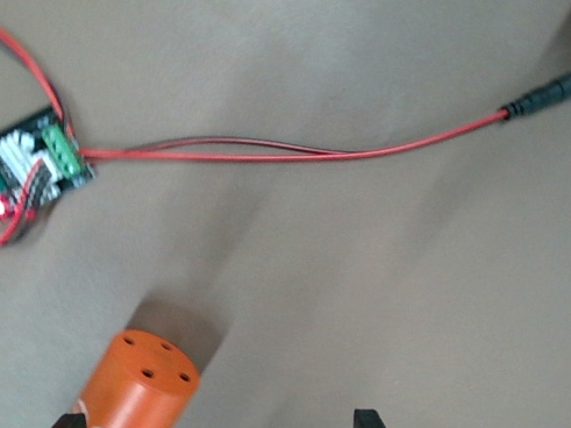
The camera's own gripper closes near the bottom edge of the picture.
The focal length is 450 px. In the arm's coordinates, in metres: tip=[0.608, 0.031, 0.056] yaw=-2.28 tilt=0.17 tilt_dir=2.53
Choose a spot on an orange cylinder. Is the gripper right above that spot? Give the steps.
Orange cylinder: at (131, 415)
Going straight down, the gripper lands at: (228, 340)
Offset right in the image ≈ -0.040 m
Offset up in the image ≈ -0.013 m
Image right, in the arm's axes = (cos(yaw), sin(yaw)) = (cos(-2.28), sin(-2.28)) = (-0.651, -0.759)
Image up, in the arm's axes = (-sin(yaw), cos(yaw)) = (0.759, -0.651)
Move = offset right × image right + offset up × image up = -0.040 × (-0.651, -0.759) + (-0.013) × (0.759, -0.651) = (0.016, 0.039) m
Target = tip + move = (0.608, 0.031) + (0.016, 0.039) = (0.624, 0.070) m
Distance to move = √(0.016² + 0.039²) = 0.042 m
Lined up (within 0.02 m)? 0.042 ≥ 0.02, so no
